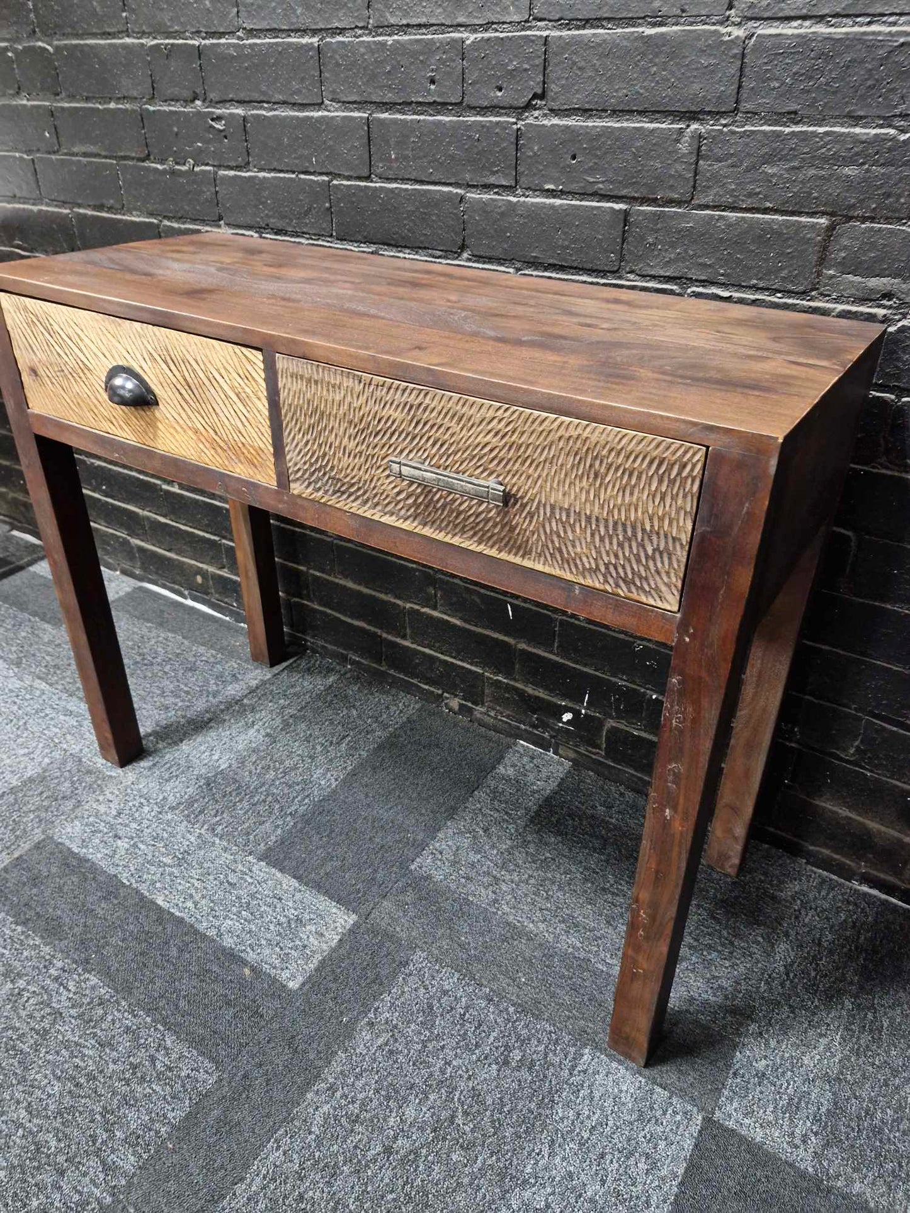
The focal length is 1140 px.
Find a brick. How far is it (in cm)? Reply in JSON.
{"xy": [725, 248], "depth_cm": 139.2}
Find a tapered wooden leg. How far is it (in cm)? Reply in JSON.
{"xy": [692, 741], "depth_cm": 112.2}
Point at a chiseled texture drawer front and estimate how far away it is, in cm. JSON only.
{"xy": [529, 451], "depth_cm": 109.2}
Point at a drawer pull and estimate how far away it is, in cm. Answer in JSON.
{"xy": [449, 481], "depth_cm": 115.2}
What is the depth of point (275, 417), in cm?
126.4
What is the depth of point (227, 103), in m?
1.761
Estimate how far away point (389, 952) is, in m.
1.523
